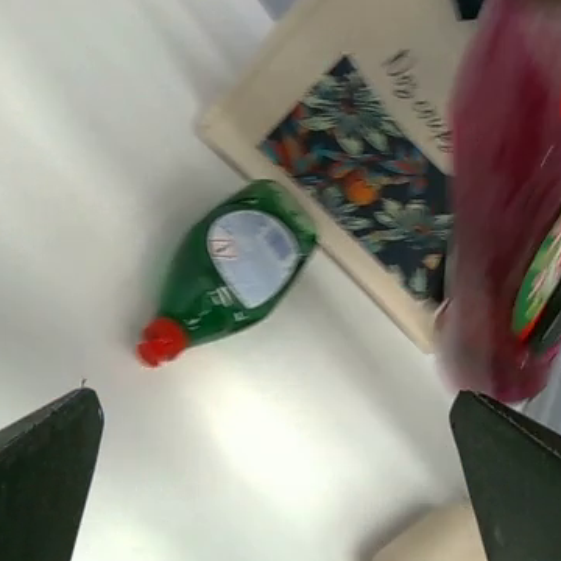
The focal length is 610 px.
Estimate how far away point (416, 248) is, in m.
0.582
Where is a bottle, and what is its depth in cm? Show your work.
Pixel: (239, 261)
Edges: (181, 244), (258, 321)
Apparent size = √((258 − 181)² + (321 − 244)²) = 109 px
Actual size ≈ 8.3 cm
Distance = focal length × actual size / apparent size = 610 × 8.3 / 109 = 46.4 cm
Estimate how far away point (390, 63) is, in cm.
46.5
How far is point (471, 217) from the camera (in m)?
0.206
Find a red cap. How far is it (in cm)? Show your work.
Pixel: (165, 338)
Edges: (141, 361), (178, 325)
Apparent size = √((178 − 141)² + (361 − 325)²) = 52 px
Actual size ≈ 3.5 cm
Distance = focal length × actual size / apparent size = 610 × 3.5 / 52 = 41.1 cm
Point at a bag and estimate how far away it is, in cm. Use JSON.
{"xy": [335, 116], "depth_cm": 51.2}
